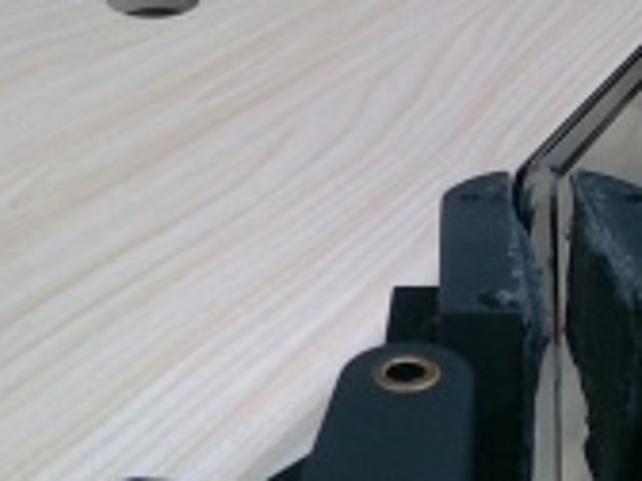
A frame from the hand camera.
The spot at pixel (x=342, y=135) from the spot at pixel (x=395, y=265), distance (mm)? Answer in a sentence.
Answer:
Going straight from the spot at pixel (x=342, y=135) to the spot at pixel (x=395, y=265) covers 89 millimeters.
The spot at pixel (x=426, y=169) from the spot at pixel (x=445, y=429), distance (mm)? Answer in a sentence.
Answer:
Going straight from the spot at pixel (x=426, y=169) to the spot at pixel (x=445, y=429) covers 306 millimeters.
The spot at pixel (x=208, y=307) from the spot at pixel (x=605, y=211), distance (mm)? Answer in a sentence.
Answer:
Going straight from the spot at pixel (x=208, y=307) to the spot at pixel (x=605, y=211) covers 225 millimeters.
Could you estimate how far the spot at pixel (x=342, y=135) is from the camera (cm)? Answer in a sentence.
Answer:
In this image, the depth of the spot at pixel (x=342, y=135) is roughly 38.3 centimeters.
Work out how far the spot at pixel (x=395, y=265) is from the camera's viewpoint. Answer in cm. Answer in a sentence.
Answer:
The z-distance from the camera to the spot at pixel (x=395, y=265) is 31.8 centimeters.
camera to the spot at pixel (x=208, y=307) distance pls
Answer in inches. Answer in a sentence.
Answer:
From the lens, the spot at pixel (x=208, y=307) is about 11.9 inches away.
